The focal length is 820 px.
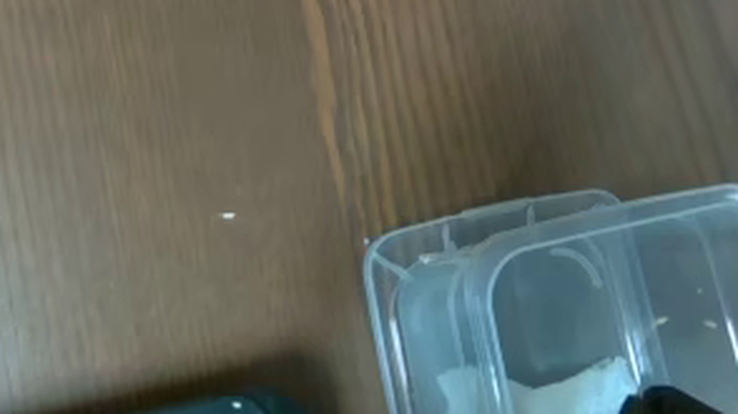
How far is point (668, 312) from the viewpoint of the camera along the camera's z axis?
431mm

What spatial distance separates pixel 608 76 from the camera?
44.6 centimetres

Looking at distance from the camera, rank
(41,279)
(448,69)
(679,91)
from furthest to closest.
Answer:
(679,91) → (448,69) → (41,279)

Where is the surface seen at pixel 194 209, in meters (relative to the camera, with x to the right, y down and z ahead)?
(-0.079, 0.001, 0.363)

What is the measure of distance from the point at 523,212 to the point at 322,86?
4.63 inches

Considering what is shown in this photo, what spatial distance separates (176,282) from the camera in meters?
0.358

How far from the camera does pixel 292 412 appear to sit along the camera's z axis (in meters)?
0.369

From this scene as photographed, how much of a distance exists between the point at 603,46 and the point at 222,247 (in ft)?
0.757

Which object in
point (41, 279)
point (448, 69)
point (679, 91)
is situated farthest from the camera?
point (679, 91)

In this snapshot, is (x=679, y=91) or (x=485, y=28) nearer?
(x=485, y=28)

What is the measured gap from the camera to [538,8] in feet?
1.427

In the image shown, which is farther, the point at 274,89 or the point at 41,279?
the point at 274,89

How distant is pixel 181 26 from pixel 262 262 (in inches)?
4.54

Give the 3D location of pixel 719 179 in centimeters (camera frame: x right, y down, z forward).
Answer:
(18.5, -1.6, 46.3)

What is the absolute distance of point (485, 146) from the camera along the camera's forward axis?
41.7 cm

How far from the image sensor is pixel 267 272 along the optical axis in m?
0.372

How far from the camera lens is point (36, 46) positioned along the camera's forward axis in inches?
13.53

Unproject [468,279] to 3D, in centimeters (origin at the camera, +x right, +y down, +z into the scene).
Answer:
(3.5, 2.6, 31.1)

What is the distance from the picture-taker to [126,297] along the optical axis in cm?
34.9

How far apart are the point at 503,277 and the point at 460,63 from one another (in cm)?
10.7

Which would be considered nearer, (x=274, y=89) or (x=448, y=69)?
(x=274, y=89)

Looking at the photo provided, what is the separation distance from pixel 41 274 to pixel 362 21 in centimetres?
19.3

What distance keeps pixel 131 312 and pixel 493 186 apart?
18.6cm
